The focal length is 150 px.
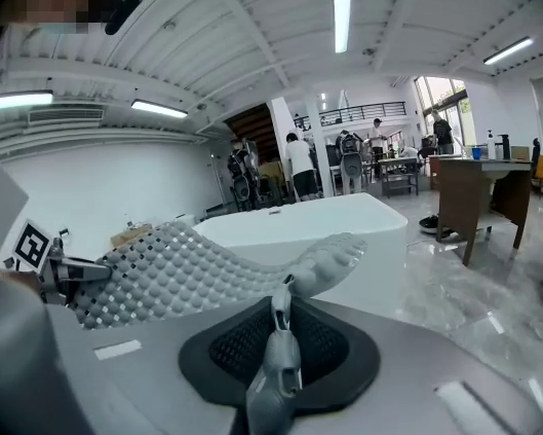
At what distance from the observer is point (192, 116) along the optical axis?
3.161 m

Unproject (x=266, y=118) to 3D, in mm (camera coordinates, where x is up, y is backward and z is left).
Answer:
(2669, -3828, 169)

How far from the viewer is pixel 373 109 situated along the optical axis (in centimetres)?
481.0

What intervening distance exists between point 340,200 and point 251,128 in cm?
404.8

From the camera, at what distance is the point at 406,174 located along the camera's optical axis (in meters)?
2.521

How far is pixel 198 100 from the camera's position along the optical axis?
2.574m

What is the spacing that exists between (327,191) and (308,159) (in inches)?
33.80

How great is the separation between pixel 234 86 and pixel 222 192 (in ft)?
10.643

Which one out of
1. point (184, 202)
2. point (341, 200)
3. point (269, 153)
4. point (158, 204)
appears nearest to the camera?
point (341, 200)

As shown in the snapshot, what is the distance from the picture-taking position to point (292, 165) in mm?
2724

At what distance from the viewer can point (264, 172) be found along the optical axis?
140.12 inches

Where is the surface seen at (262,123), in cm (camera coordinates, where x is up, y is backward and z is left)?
(258.2, -394.9, 28.3)

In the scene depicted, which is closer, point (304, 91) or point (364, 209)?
point (364, 209)

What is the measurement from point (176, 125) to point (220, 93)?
1.516 meters

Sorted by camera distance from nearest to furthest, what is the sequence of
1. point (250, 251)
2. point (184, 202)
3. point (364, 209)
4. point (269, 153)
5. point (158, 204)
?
point (250, 251) → point (364, 209) → point (158, 204) → point (184, 202) → point (269, 153)

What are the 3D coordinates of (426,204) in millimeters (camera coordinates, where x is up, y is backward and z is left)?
(229, -1858, -2515)

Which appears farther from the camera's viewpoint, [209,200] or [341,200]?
[209,200]

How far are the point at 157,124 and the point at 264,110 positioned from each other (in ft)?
8.657

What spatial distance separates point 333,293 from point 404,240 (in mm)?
342

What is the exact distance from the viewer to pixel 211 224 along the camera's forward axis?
49.30 inches

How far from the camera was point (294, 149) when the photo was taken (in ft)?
8.710

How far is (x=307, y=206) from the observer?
1.108m

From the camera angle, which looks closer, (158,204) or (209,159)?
(158,204)
